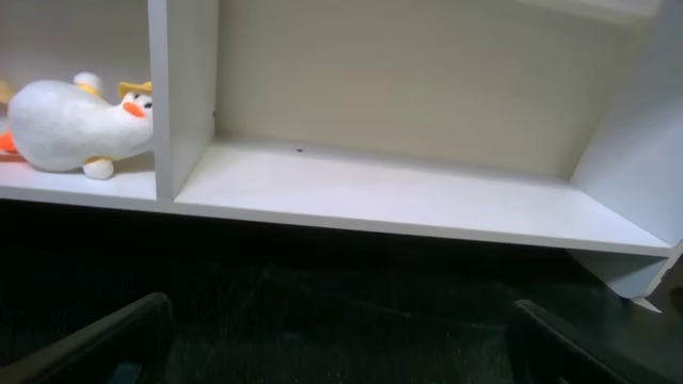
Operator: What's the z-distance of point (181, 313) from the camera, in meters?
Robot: 0.315 meters.
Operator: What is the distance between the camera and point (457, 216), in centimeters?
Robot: 37.2 centimeters.
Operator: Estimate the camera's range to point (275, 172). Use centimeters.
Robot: 39.3 centimeters.
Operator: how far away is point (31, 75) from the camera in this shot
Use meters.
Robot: 0.407 meters.
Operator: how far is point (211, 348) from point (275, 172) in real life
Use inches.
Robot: 7.4 inches.
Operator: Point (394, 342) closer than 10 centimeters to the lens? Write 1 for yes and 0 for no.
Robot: 0
